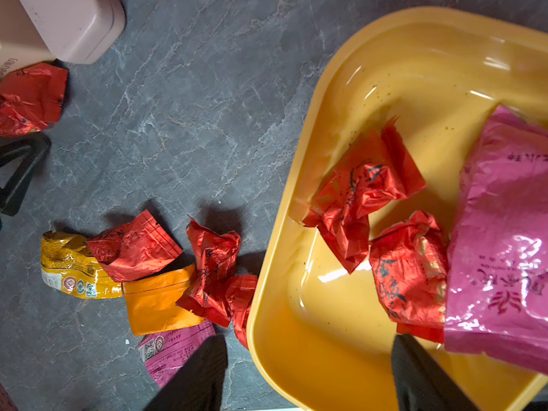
**Quick one: is the orange bag at (152, 294) leftward of the tool tip?
[A] No
[B] Yes**
B

**From the end effector's own viewpoint, up or down to point at the shallow mustard-yellow plastic storage box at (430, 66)?
[A] up
[B] down**
A

**Horizontal alignment with the red tea bag at (375, 175) requires moving which way, left or right?
[A] left
[B] right**
B

**Give the horizontal offset in the image from the fingertips to the shallow mustard-yellow plastic storage box.
[A] 7.7 centimeters to the left
[B] 7.7 centimeters to the right**
B

**Must the end effector translate rightward to align with the pink packet at (510, 294)?
[A] Yes
[B] No**
A

**What is the projected distance from the fingertips to the orange bag at (152, 294) along the approach direction?
[A] 14.4 centimeters
[B] 22.3 centimeters
[C] 5.9 centimeters
[D] 9.2 centimeters**
A

